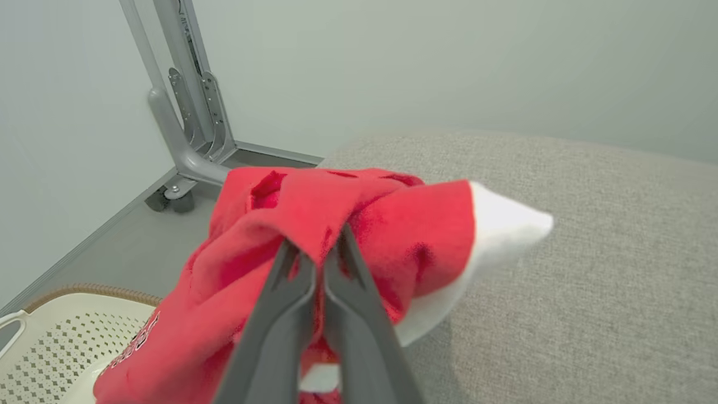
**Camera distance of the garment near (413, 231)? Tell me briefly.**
The depth at the garment near (413, 231) is 0.101 metres.

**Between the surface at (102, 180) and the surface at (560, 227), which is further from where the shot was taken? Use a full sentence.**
Comparing how far the surface at (560, 227) and the surface at (102, 180) are from the camera, the farther is the surface at (102, 180).

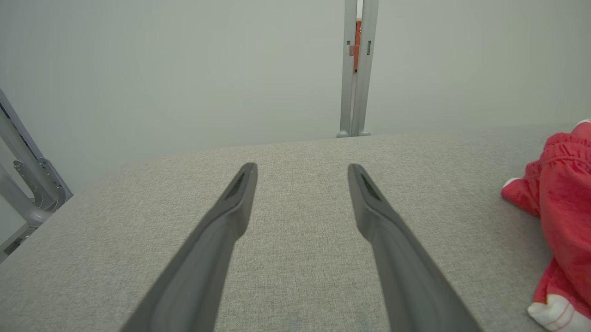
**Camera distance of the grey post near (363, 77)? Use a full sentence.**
The depth at the grey post near (363, 77) is 0.638 metres.

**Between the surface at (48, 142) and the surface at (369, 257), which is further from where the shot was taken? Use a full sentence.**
Comparing how far the surface at (369, 257) and the surface at (48, 142) are from the camera, the farther is the surface at (48, 142).

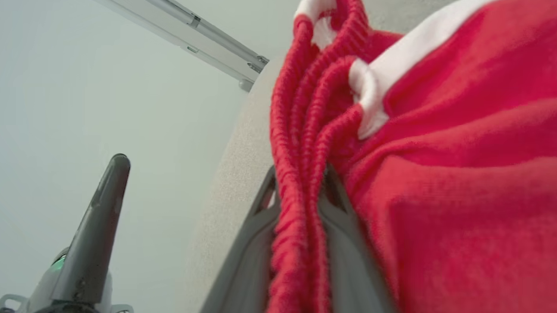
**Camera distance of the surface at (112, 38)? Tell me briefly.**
The depth at the surface at (112, 38) is 0.980 metres.

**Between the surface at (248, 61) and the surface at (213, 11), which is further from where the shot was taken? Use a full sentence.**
Comparing how far the surface at (213, 11) and the surface at (248, 61) are from the camera, the farther is the surface at (248, 61).

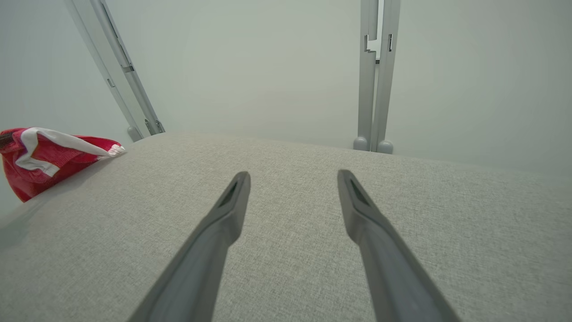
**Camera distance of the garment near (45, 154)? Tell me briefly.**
The depth at the garment near (45, 154) is 0.383 metres.

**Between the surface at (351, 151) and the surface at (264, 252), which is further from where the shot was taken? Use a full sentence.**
Comparing how far the surface at (264, 252) and the surface at (351, 151) are from the camera, the farther is the surface at (351, 151).

